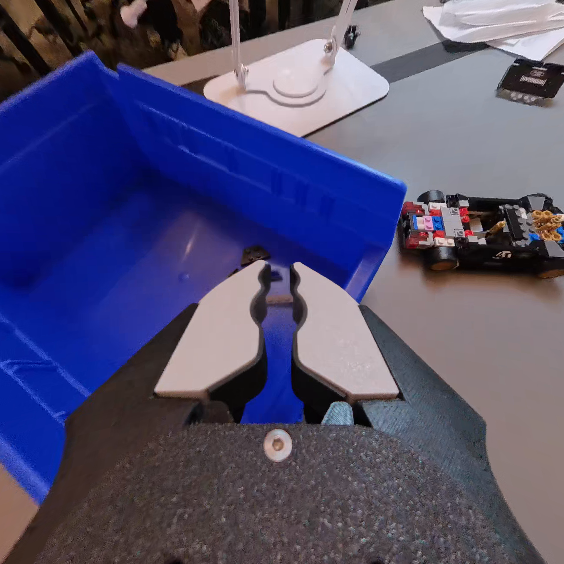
1. How far is the spot at pixel x=2, y=326 from where the picture was taken?
A) 6 inches
B) 12 inches
A
2. How far is the spot at pixel x=481, y=327 from where the picture was taken?
A) 4 inches
B) 8 inches
B
3. How far is the spot at pixel x=188, y=291 from where the picture was taken?
A) 12 inches
B) 9 inches
B
4. How far is the spot at pixel x=557, y=461 from where the picture was taken?
A) 11 inches
B) 7 inches
C) 3 inches
D) 4 inches
B
5. How far is the spot at pixel x=193, y=14 from where the picture was taken?
A) 36 inches
B) 71 inches
B
6. How far is the spot at pixel x=503, y=226 from where the picture was taken?
A) 15 inches
B) 42 inches
C) 25 inches
D) 9 inches
D
7. What's the distance to the spot at pixel x=87, y=182 from the camera position?
A) 9 inches
B) 14 inches
A
